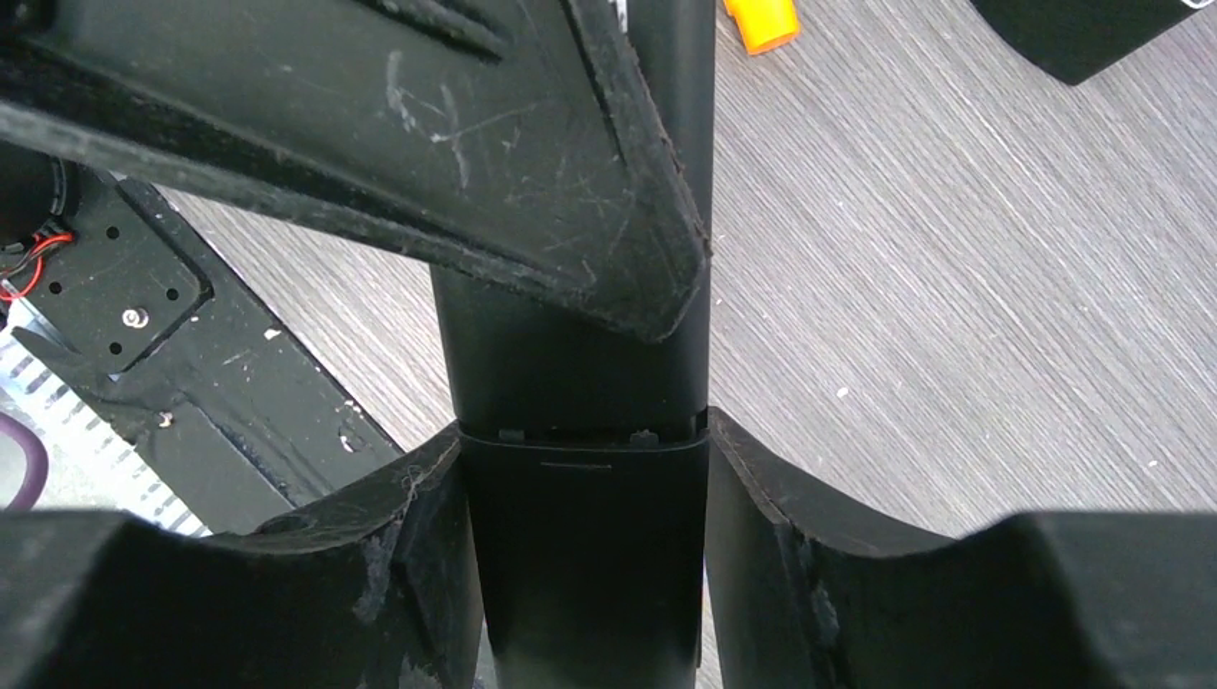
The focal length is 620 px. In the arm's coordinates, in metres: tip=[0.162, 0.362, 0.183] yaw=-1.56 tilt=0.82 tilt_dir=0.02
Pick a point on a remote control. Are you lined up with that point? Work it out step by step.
Remote control: pixel (574, 361)
Spot straight below the gripper: (599, 416)
Gap right in the image ≈ -0.002 m
Gap up in the image ≈ 0.018 m
Image right, in the arm's axes = (cos(yaw), sin(yaw)) = (cos(-1.56), sin(-1.56)) = (0.011, -1.000)
Image up, in the arm's axes = (-sin(yaw), cos(yaw)) = (1.000, 0.011)
Move = gap right × image right + gap up × image up = -0.002 × (0.011, -1.000) + 0.018 × (1.000, 0.011) = (0.018, 0.002) m
New position = tip + move = (0.162, 0.362) + (0.018, 0.002) = (0.180, 0.364) m
Length of the move = √(0.018² + 0.002²) = 0.018 m
Lined up (within 0.02 m)? 0.018 < 0.02, so yes
